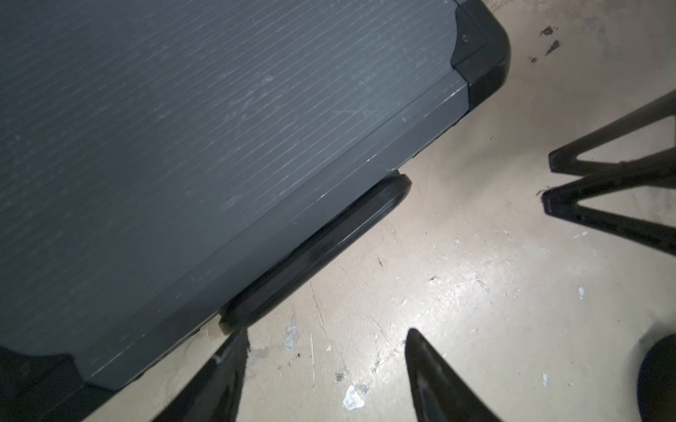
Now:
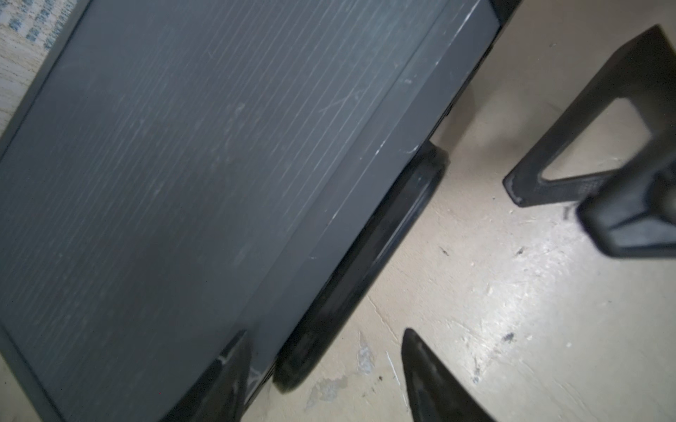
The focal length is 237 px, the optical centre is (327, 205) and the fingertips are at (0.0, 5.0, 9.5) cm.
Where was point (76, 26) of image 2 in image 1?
out of view
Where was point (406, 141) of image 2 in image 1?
[388, 161]
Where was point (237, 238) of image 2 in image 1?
[232, 187]
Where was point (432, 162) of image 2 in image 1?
[399, 184]
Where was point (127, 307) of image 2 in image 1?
[92, 214]
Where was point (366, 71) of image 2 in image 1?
[377, 98]
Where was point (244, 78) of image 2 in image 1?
[279, 57]
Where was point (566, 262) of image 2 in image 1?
[459, 294]
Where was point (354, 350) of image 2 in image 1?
[282, 326]
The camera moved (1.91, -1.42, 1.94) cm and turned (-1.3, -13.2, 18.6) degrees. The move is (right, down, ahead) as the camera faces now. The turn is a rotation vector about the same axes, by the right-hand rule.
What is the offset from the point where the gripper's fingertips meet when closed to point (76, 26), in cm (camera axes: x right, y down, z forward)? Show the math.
Match in image 1: out of view, so can't triangulate
Depth ≈ 13.6 cm
Right of the camera ≈ -14.5 cm
Down from the camera ≈ -9.7 cm
From the fingertips = (right, down, depth) − fingertips = (-14.5, -9.7, 13.6) − (0.0, 5.0, 9.5) = (-14.5, -14.7, 4.1) cm
Between the fingers? no
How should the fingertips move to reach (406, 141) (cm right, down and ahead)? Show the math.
Match in image 1: (388, 161)
Lens distortion: small
Without the rotation = (388, 161) rotated by (1.3, 13.2, -18.6) degrees = (430, 123)
Disparity in x = 430 − 406 = 24 px
Pixels from centre = 430 − 327 = 103 px
Depth = (focal length × move right − pixels from centre × move ahead) ÷ disparity = (237 × 1.91 − 103 × 1.94) ÷ 24 = (452.67 − 199.82) ÷ 24 = 252.85 ÷ 24 = 10.5 cm
Right of the camera = (x − centre x) × depth ÷ focal length = (406 − 327) × 10.5 ÷ 237 = 3.5 cm
Down from the camera = (y − centre y) × depth ÷ focal length = (141 − 205) × 10.5 ÷ 237 = -2.8 cm
From the fingertips = (right, down, depth) − fingertips = (3.5, -2.8, 10.5) − (0.0, 5.0, 9.5) = (3.5, -7.8, 1.0) cm
Between the fingers? no
